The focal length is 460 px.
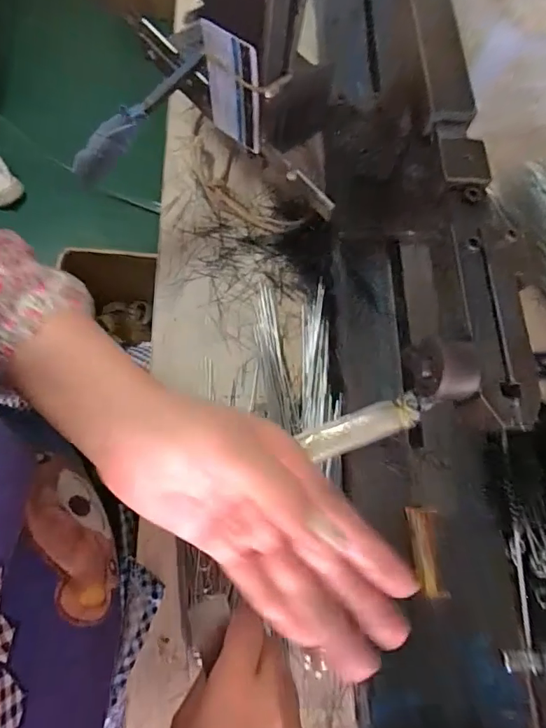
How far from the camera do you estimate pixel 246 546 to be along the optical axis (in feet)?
0.765

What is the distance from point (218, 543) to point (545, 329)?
342 millimetres

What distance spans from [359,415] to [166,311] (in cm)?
21.8

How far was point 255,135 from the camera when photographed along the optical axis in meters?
0.360

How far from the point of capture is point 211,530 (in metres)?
0.235

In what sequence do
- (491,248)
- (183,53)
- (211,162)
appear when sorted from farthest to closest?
(211,162)
(183,53)
(491,248)

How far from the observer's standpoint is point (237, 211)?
1.446 feet

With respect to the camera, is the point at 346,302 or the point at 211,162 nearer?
the point at 346,302

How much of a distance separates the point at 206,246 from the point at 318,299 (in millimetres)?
117

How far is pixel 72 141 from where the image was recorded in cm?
126.0

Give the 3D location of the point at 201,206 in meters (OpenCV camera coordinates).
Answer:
(-0.069, -0.153, 0.439)

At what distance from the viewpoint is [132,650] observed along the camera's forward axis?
325 mm

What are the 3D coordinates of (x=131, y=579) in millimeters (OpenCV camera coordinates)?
(-104, 157, 339)

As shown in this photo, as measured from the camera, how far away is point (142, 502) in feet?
0.757

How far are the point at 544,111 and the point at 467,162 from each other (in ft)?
0.703

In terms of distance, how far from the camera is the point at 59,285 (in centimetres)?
27.8

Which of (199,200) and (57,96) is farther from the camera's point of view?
(57,96)

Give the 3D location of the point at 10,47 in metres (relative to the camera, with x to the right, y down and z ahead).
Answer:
(-0.659, -0.795, 1.088)

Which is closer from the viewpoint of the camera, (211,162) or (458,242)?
(458,242)

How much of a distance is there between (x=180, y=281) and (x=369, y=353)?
0.179m

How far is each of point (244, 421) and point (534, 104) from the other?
42.5 cm

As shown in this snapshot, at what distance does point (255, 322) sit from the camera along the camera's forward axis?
0.404 meters

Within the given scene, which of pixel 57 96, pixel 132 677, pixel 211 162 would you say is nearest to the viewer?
pixel 132 677
